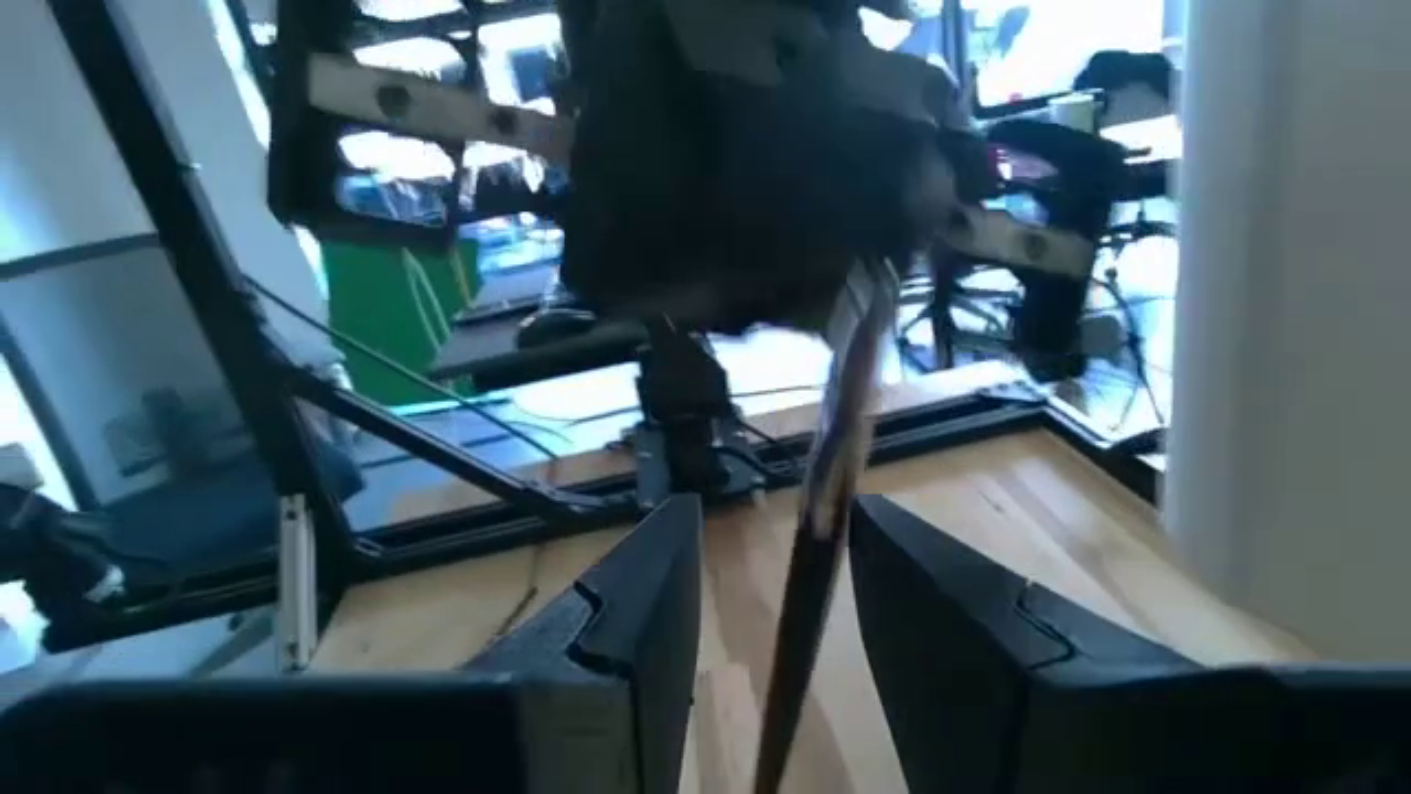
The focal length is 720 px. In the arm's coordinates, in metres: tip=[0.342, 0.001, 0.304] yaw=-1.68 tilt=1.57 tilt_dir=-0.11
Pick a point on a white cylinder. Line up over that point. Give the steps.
White cylinder: pixel (1290, 422)
Where the gripper would land: below the picture
Error right in the picture ≈ 0.162 m
Error up in the picture ≈ 0.113 m
Picture right, in the arm's axes = (cos(yaw), sin(yaw)) = (cos(-1.68), sin(-1.68)) = (-0.109, -0.994)
Picture up, in the arm's axes = (-sin(yaw), cos(yaw)) = (0.994, -0.109)
Move = error right * picture right + error up * picture up = 0.162 * (-0.109, -0.994) + 0.113 * (0.994, -0.109) = (0.095, -0.173) m
New position = tip + move = (0.342, 0.001) + (0.095, -0.173) = (0.437, -0.172) m
Length of the move = sqrt(0.095^2 + (-0.173)^2) = 0.197 m
Lined up before moving (within 0.02 m)? 0.197 >= 0.02, so no
